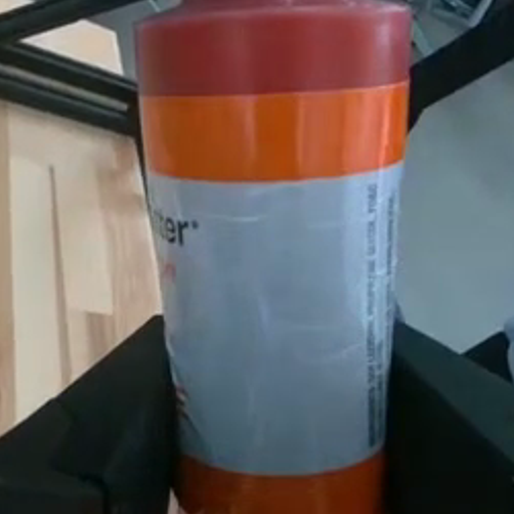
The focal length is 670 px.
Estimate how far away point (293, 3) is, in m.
0.07
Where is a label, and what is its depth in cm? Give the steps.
Position in the image: (271, 433)
Edge pixels: (166, 324), (391, 318)
Size in the image = sqrt((391 - 166)^2 + (324 - 318)^2) = 225 px
Physical size: about 2.9 cm
Distance from the camera = focal length * physical size / size in the image = 670 * 2.9 / 225 = 8.6 cm
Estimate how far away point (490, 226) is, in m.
3.23
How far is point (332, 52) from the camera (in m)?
0.07
